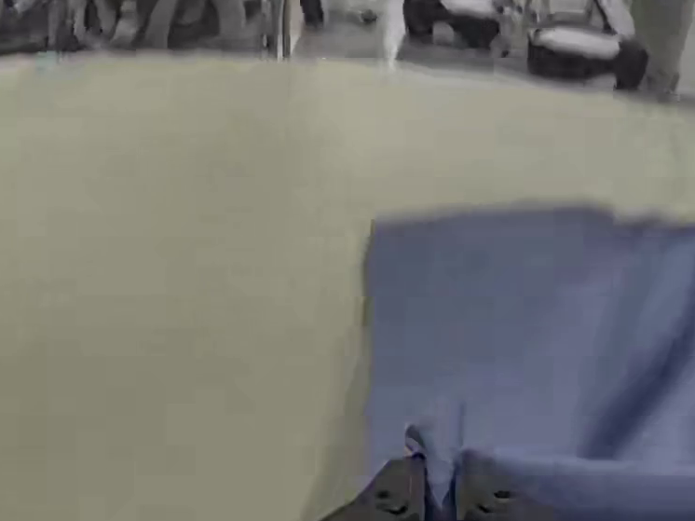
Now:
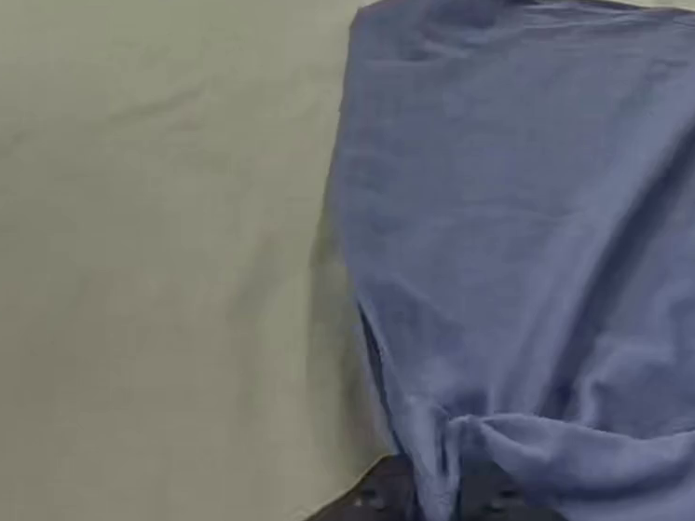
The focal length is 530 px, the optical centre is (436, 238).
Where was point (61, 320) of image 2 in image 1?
out of view
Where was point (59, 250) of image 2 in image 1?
[104, 495]
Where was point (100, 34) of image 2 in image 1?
[119, 222]
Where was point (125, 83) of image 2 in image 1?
[150, 299]
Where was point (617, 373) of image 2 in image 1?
out of view
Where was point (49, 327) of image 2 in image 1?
out of view
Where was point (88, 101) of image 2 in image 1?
[113, 313]
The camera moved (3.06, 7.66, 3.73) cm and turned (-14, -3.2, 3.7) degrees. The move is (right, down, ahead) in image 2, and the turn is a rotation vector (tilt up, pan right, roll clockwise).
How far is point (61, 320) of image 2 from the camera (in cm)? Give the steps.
Same point in image 1: out of view, so can't triangulate
Estimated depth ≈ 18.3 cm
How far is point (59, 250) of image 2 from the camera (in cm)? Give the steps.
Same point in image 1: (104, 495)
Lens distortion: too large to triangulate
Estimated depth ≈ 20.9 cm
